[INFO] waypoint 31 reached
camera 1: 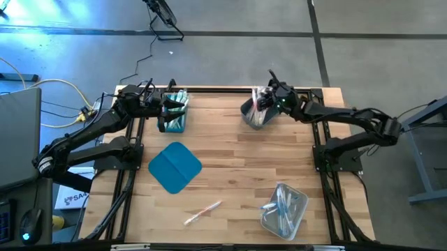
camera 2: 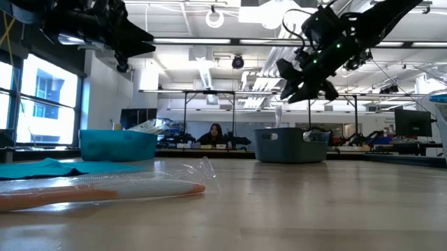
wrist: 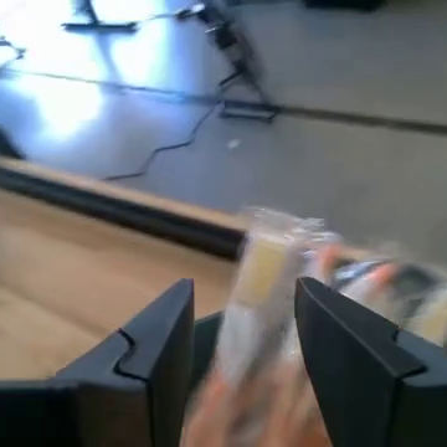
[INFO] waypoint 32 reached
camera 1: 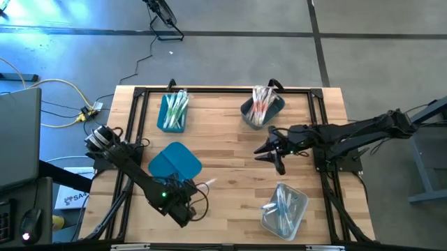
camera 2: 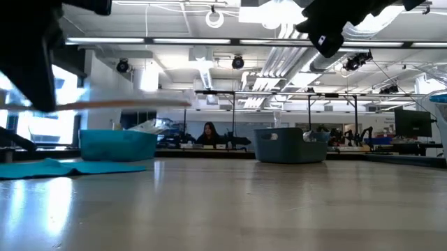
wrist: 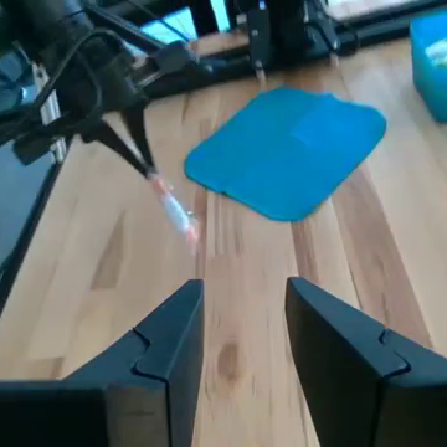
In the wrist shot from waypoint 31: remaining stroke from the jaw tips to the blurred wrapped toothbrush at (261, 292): 79 mm
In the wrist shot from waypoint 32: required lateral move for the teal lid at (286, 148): right
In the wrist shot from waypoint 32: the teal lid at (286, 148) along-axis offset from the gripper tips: 381 mm
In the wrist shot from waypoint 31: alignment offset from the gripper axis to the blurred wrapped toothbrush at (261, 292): right by 13 mm, down by 46 mm
